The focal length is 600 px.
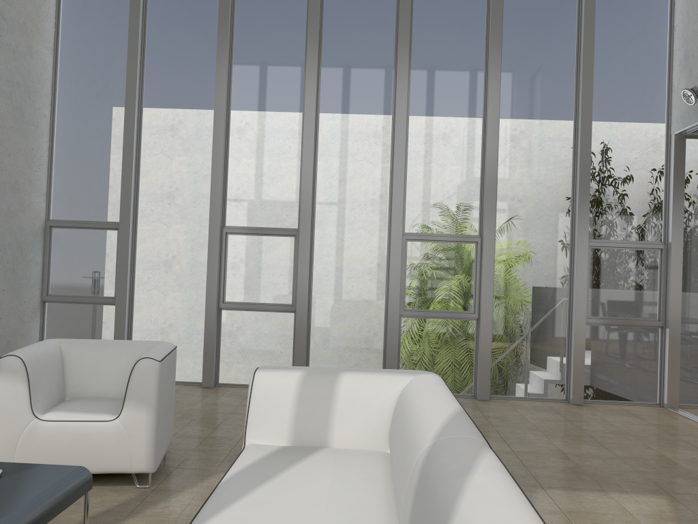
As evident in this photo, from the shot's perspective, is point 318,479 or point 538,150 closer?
point 318,479

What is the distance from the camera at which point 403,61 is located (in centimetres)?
604

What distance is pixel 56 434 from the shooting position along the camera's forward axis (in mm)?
3142

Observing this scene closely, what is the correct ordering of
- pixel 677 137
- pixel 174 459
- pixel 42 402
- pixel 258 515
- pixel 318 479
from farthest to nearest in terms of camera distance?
1. pixel 677 137
2. pixel 174 459
3. pixel 42 402
4. pixel 318 479
5. pixel 258 515

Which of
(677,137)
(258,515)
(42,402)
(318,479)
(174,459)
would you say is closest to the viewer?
(258,515)

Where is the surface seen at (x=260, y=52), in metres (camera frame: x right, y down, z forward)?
(-0.91, -2.15, 6.21)

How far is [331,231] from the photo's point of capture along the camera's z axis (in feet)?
20.2

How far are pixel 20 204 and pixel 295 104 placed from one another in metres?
2.82

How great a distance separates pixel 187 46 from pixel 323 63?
141 centimetres

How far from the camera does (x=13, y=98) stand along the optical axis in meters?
5.59

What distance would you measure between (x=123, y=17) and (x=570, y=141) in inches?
187

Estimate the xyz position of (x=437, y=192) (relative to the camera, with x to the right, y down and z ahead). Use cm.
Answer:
(90, -70, 611)

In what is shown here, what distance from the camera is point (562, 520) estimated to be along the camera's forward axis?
9.90 ft

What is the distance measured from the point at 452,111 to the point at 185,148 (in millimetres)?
2756

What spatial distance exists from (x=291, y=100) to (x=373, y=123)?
88 cm

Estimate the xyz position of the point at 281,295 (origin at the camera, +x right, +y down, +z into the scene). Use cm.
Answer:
(-69, 34, 614)

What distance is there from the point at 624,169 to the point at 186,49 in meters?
4.61

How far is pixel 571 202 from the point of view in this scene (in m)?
6.06

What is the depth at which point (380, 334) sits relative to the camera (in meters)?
6.10

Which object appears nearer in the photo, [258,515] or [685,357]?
[258,515]

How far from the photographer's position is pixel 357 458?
2619 mm

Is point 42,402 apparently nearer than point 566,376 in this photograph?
Yes

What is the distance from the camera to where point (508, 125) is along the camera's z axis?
20.0ft
